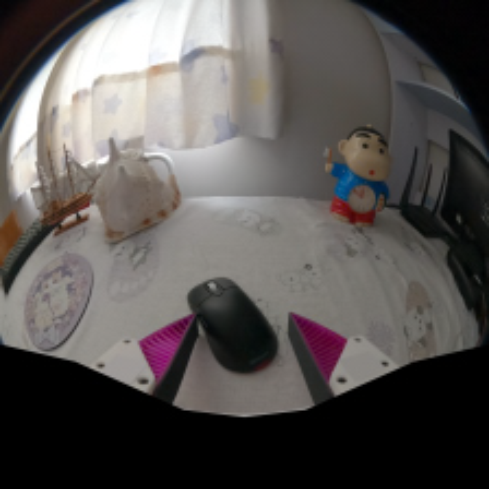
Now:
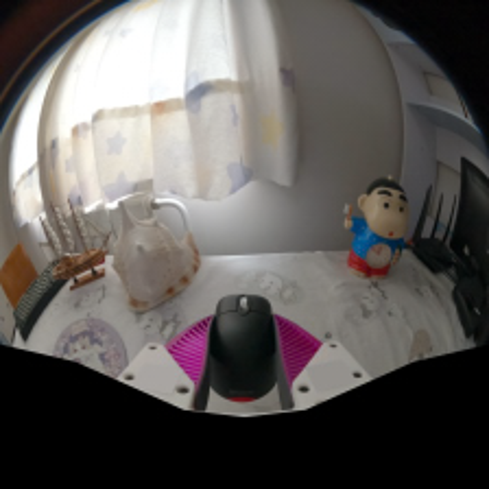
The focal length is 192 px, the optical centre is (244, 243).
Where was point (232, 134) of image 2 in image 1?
[220, 89]
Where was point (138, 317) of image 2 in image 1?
[112, 247]
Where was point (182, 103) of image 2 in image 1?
[177, 66]
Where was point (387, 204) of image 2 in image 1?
[366, 144]
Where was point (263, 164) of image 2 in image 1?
[249, 120]
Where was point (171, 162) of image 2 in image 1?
[161, 116]
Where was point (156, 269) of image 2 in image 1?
[134, 195]
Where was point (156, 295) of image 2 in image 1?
[131, 224]
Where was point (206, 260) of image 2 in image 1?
[186, 201]
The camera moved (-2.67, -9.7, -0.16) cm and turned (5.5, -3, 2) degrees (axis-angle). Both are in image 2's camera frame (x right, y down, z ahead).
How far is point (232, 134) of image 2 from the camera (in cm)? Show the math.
Match in image 1: (220, 89)
Lens distortion: too large to triangulate
Depth by eye ≈ 43.1 cm
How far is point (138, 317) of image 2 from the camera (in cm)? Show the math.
Match in image 1: (112, 247)
Lens distortion: too large to triangulate
Depth by eye ≈ 30.5 cm
